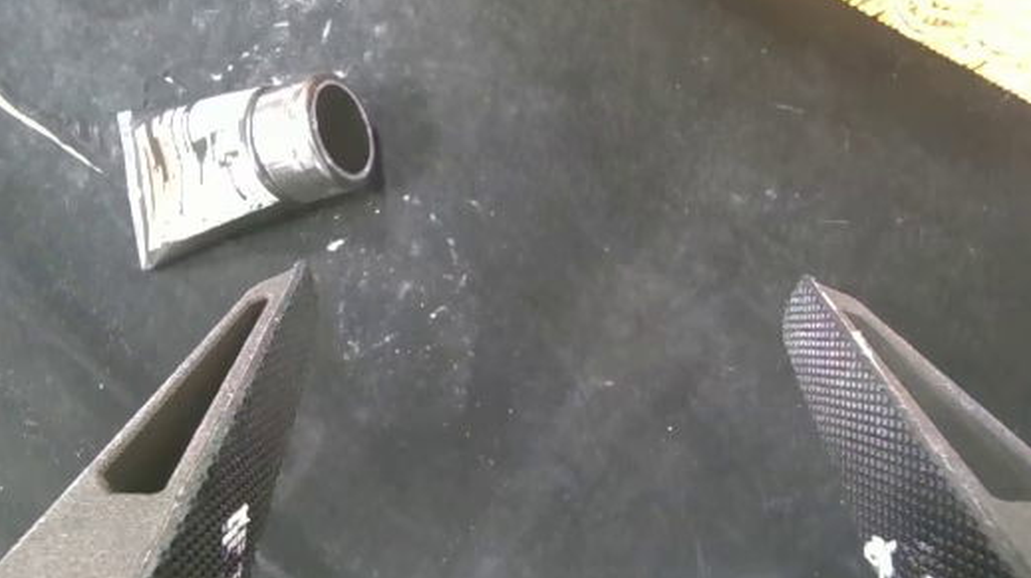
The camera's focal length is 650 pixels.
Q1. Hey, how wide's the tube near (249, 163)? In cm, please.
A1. 5.0

